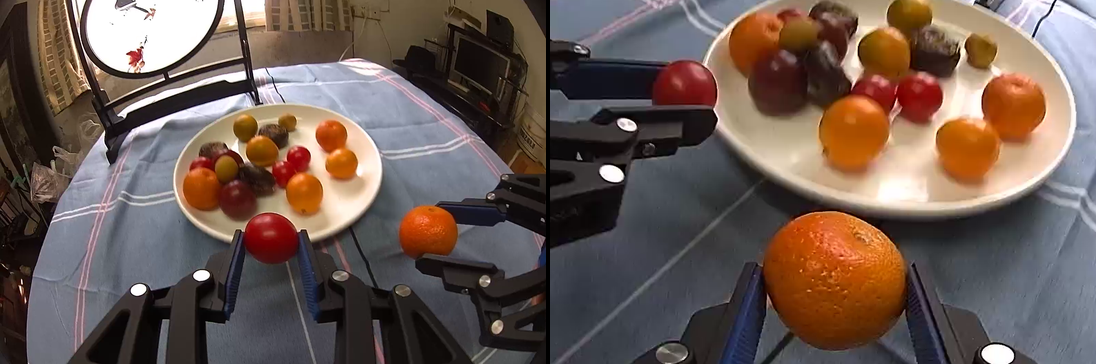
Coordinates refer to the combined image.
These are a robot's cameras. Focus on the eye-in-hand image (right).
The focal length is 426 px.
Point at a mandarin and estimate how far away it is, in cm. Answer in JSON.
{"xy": [836, 278], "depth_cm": 10.9}
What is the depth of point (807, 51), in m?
0.271
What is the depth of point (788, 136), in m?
0.262
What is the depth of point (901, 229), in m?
0.222
